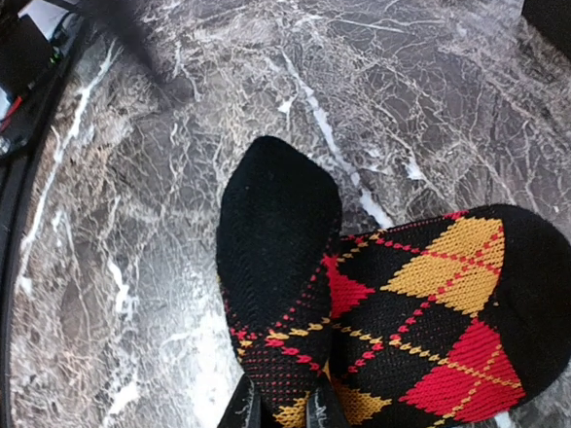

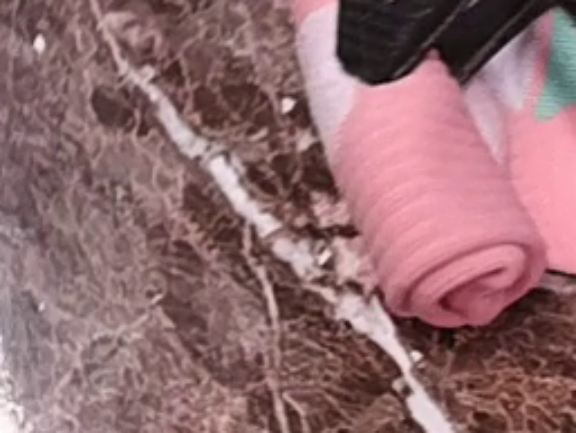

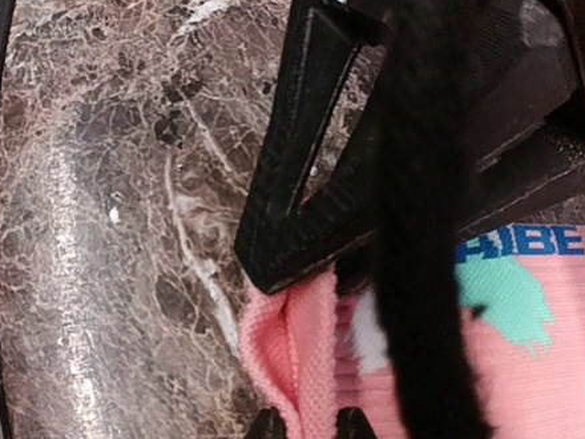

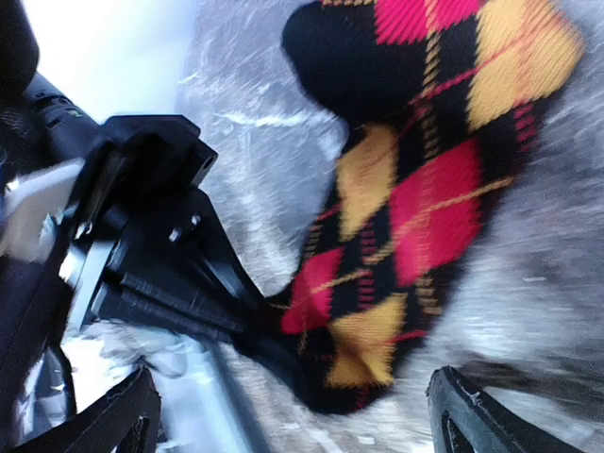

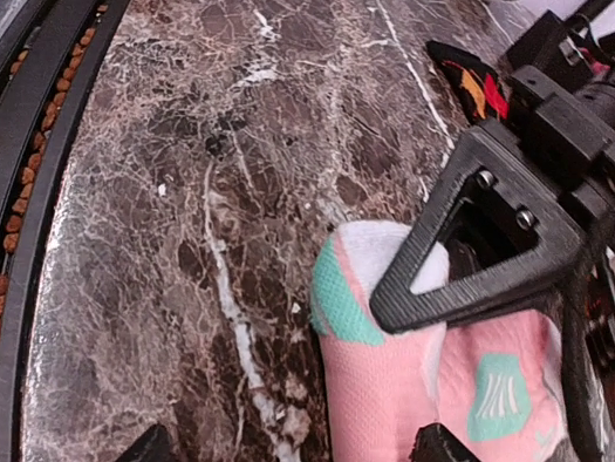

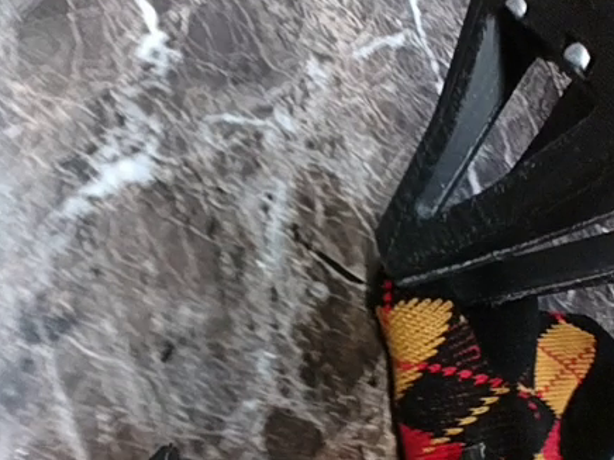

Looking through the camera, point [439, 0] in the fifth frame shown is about three hundred seventy-six millimetres away.
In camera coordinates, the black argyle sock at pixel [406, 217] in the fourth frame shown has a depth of one hundred nine millimetres.
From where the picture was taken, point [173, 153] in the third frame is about one hundred forty millimetres away.
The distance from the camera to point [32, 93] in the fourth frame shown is one hundred seven millimetres.
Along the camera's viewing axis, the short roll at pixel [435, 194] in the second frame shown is one hundred forty-two millimetres out.
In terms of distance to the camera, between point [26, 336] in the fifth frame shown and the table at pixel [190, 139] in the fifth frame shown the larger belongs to the table at pixel [190, 139] in the fifth frame shown.
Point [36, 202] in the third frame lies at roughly one hundred twenty-seven millimetres from the camera.
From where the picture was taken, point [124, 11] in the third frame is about one hundred fifty-eight millimetres away.
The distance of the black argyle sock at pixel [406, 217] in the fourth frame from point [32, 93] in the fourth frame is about one hundred seventy-one millimetres.
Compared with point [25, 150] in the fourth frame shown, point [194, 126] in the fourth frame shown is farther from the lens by forty-two millimetres.
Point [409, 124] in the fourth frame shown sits one hundred seven millimetres from the camera.
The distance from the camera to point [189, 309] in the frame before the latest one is one hundred thirty-eight millimetres.
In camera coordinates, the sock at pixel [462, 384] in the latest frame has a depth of one hundred seven millimetres.
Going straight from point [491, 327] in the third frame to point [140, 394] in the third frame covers one hundred four millimetres.
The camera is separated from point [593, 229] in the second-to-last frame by one hundred nine millimetres.
